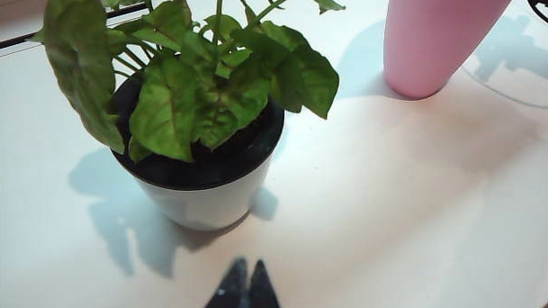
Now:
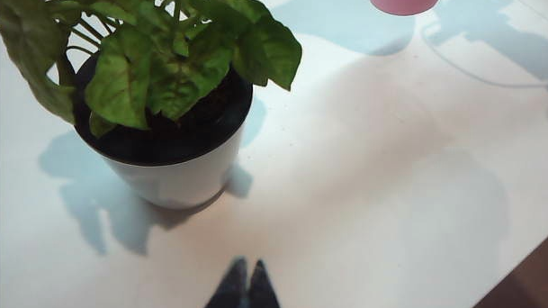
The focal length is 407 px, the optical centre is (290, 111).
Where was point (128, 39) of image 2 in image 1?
[171, 68]
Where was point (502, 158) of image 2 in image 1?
[532, 188]
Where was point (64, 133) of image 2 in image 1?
[94, 151]
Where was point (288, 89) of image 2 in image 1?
[324, 118]
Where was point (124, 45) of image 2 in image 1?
[167, 74]
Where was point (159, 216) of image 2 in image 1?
[185, 238]
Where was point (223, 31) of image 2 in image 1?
[262, 61]
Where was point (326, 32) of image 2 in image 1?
[351, 55]
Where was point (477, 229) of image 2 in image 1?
[507, 261]
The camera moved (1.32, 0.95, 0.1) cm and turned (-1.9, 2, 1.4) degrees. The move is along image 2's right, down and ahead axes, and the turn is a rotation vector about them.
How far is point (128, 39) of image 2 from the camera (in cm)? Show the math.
Same point in image 1: (171, 68)
Lens distortion: small
Without the rotation = (171, 68) rotated by (1.9, -2, -1.4) degrees = (154, 57)
Parallax in x = 154 − 128 = 26 px
Pixels from centre = 154 − 290 = -136 px
Depth = (focal length × move right − pixels from centre × move ahead) / parallax = (407 × 1.32 − (-136) × 0.1) / 26 = (537.24 − (-13.6)) / 26 = 550.84 / 26 = 21.2 cm
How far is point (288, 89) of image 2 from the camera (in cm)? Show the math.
Same point in image 1: (324, 118)
Lens distortion: small
Without the rotation = (324, 118) rotated by (1.9, -2, -1.4) degrees = (310, 104)
Parallax in x = 310 − 288 = 22 px
Pixels from centre = 310 − 290 = 20 px
Depth = (focal length × move right − pixels from centre × move ahead) / parallax = (407 × 1.32 − 20 × 0.1) / 22 = (537.24 − 2) / 22 = 535.24 / 22 = 24.3 cm
